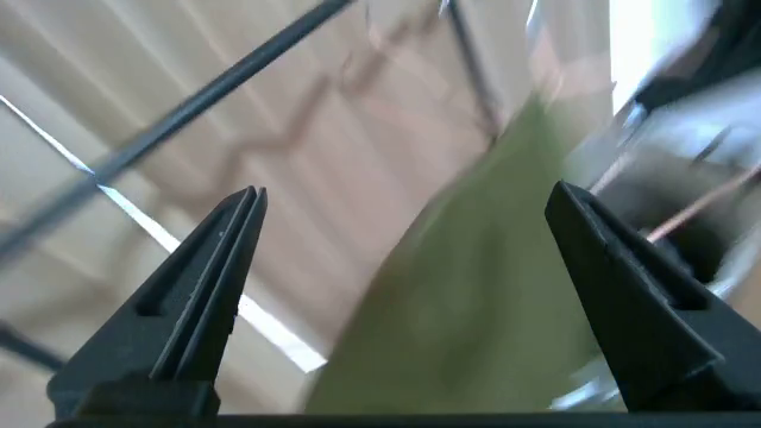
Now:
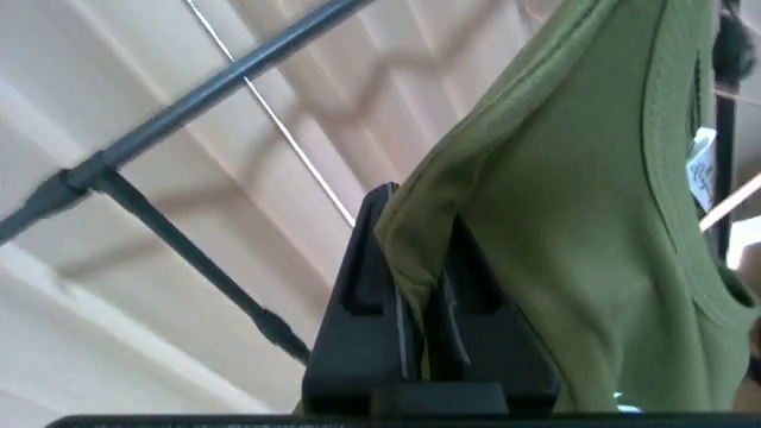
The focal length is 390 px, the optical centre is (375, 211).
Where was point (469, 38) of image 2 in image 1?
[307, 119]
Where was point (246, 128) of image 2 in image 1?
[107, 232]
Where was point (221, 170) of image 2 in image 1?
[85, 277]
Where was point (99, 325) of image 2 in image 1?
out of view
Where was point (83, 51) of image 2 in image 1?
out of view
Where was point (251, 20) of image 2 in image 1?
[98, 130]
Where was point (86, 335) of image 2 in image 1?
out of view
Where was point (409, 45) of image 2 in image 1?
[257, 131]
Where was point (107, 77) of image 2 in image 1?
out of view
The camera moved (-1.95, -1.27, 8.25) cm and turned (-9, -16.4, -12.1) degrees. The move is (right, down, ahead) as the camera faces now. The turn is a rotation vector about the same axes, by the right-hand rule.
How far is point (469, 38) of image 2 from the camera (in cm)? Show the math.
Match in image 1: (307, 119)
Lens distortion: small
With the camera's turn undone = (307, 119) rotated by (9, 16.4, 12.1) degrees = (447, 51)
Disparity in x = 447 - 469 = -22 px
Pixels from centre = 447 - 375 = 72 px
Depth = (focal length * move right - pixels from centre * move ahead) / disparity = (390 * (-1.95) - 72 * 8.25) / (-22) = (-760.5 - 594) / (-22) = -1354.5 / (-22) = 61.6 cm
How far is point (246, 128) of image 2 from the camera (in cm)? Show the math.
Match in image 1: (107, 232)
Lens distortion: small
With the camera's turn undone = (107, 232) rotated by (9, 16.4, 12.1) degrees = (252, 133)
Disparity in x = 252 - 246 = 6 px, too small to triangulate
Depth ~ 57.9 cm
